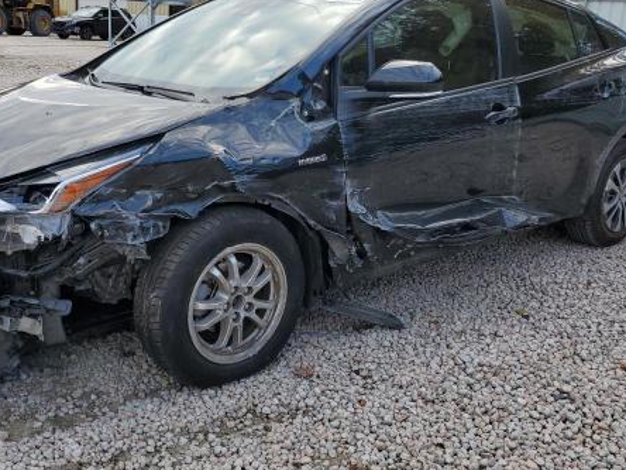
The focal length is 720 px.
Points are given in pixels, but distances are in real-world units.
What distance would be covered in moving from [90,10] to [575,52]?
29.1 metres

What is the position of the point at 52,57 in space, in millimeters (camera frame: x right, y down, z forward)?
(-6650, -4541, 17761)

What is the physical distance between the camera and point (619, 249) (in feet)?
16.7

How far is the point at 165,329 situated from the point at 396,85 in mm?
1488

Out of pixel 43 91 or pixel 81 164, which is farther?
pixel 43 91

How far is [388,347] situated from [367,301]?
0.52 meters

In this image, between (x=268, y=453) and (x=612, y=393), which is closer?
(x=268, y=453)

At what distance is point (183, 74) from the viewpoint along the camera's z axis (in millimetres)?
3446

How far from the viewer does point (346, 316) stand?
12.4ft

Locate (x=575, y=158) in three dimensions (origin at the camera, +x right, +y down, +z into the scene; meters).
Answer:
(1.59, -0.47, 4.48)

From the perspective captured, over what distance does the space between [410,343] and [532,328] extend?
705 millimetres

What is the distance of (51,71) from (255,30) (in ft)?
38.4

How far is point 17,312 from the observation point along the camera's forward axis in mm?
2577

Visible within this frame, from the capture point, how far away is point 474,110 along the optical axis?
12.4ft

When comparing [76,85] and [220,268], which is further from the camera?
[76,85]

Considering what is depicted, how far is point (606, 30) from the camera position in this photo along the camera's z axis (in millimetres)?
4855

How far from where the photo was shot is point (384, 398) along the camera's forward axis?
308 cm

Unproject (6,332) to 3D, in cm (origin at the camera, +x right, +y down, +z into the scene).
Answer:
(-116, 37, 266)

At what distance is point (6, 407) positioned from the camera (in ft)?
9.21

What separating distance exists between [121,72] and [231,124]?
44.5 inches

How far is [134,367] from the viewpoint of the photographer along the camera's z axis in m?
3.16
